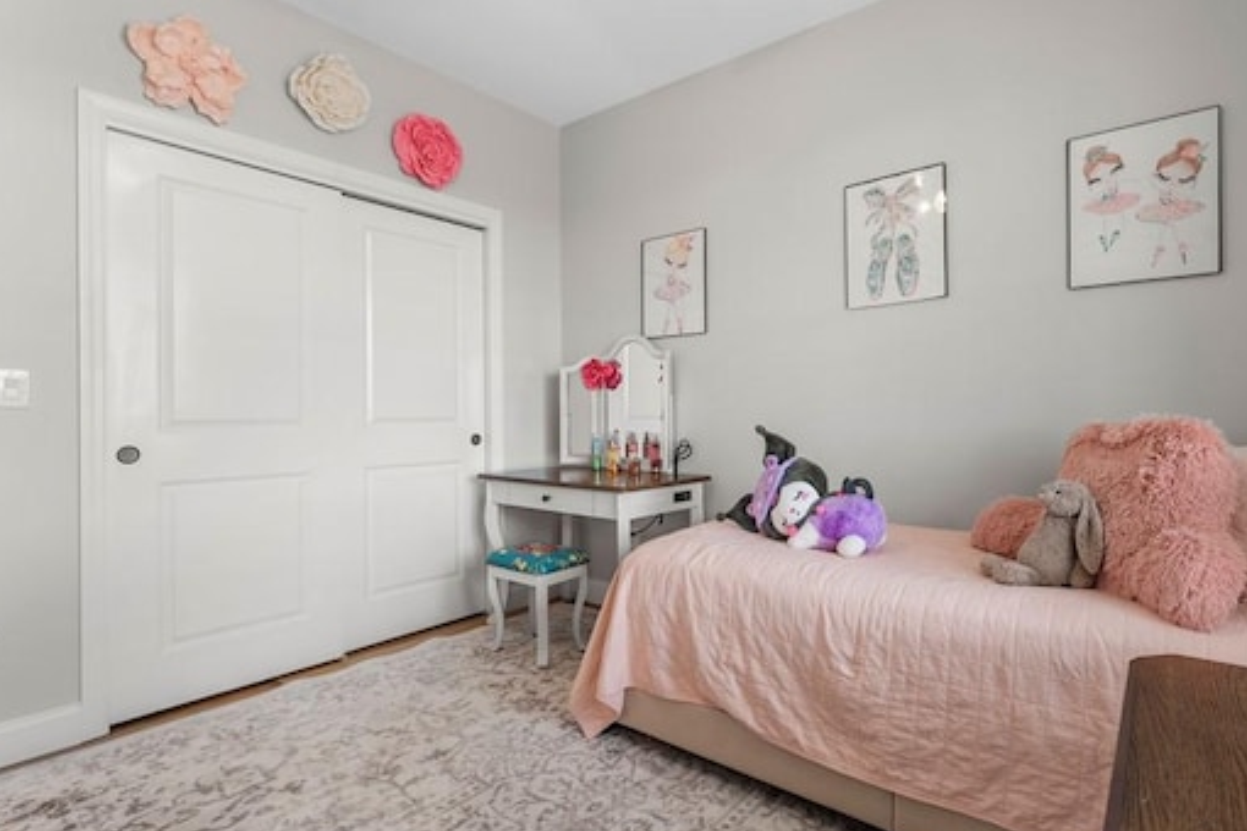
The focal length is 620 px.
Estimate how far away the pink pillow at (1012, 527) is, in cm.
189.0
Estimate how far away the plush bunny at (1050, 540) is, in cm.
151.0
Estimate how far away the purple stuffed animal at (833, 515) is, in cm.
193.2
